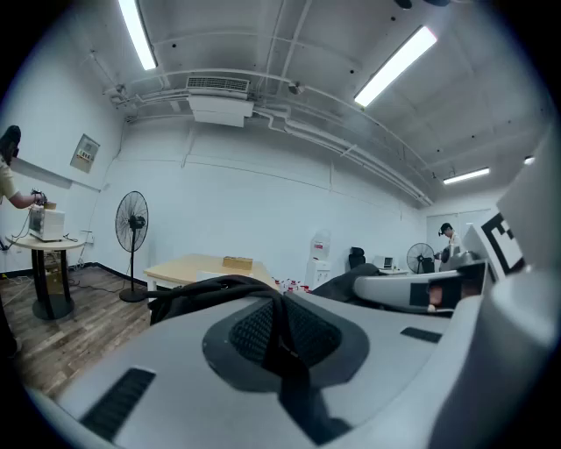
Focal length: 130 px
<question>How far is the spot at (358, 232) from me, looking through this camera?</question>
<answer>~250.1 centimetres</answer>
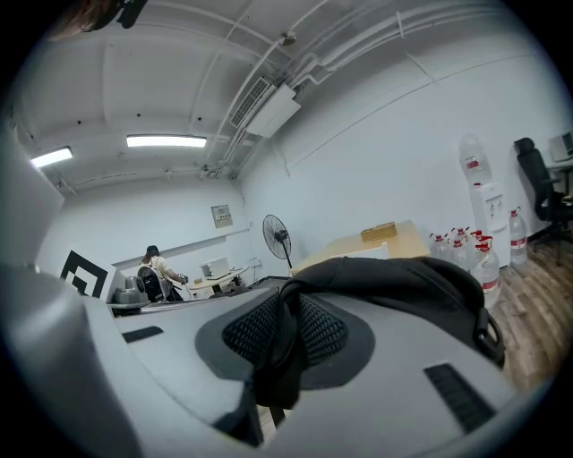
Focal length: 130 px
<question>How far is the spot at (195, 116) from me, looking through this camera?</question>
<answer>~174.6 centimetres</answer>
